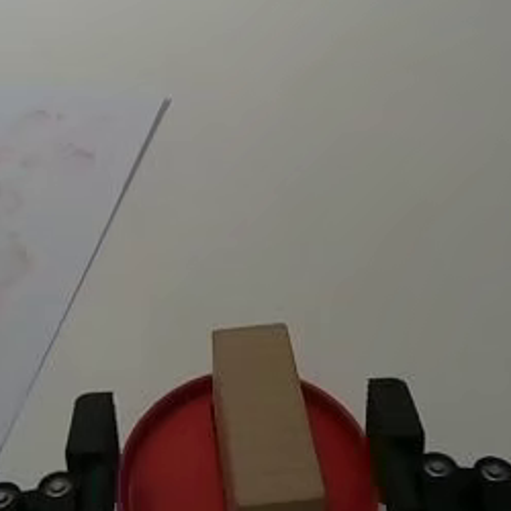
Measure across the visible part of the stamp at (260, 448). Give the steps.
Actual size ≈ 1.9 cm
Opposite edges: (220, 455), (313, 441)
Size in the image = √((313 - 220)² + (455 - 441)²) = 94 px
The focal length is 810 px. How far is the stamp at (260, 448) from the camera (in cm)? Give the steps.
Depth = focal length · actual size / size in the image = 810 · 1.9 / 94 = 16.4 cm
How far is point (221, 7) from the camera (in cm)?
38.5
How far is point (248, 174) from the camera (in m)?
0.298
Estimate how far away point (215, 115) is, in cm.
32.4
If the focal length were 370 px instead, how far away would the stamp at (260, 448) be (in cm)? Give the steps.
Depth = focal length · actual size / size in the image = 370 · 1.9 / 94 = 7.5 cm
